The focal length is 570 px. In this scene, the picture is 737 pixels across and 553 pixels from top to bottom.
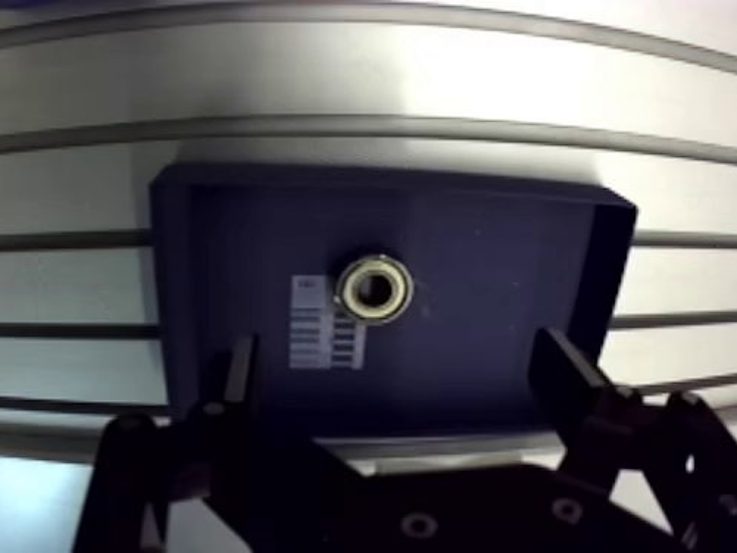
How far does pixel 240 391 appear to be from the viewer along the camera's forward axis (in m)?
0.130

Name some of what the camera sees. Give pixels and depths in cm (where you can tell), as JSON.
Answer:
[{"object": "small metal ring bearing", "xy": [374, 287]}, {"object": "dark shallow tray", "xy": [505, 280], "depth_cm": 26.9}]

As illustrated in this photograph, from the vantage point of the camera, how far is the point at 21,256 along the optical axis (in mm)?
239

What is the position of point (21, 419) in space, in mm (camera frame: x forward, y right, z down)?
(280, -203, 86)

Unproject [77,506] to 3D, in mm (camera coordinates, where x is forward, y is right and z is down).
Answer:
(295, -177, 144)

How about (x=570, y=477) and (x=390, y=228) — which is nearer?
(x=570, y=477)

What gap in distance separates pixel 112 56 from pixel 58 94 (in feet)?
0.101

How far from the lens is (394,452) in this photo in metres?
0.307

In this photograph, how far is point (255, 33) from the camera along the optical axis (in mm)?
214

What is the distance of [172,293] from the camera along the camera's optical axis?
0.739 ft

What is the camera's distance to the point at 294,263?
0.252 meters

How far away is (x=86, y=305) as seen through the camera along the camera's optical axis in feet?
0.834

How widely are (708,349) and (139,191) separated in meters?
0.344

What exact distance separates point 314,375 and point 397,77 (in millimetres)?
147

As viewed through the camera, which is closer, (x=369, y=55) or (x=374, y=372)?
(x=369, y=55)

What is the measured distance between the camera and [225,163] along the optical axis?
0.770 feet

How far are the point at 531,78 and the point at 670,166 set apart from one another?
0.093m

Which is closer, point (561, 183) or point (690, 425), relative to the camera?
point (690, 425)
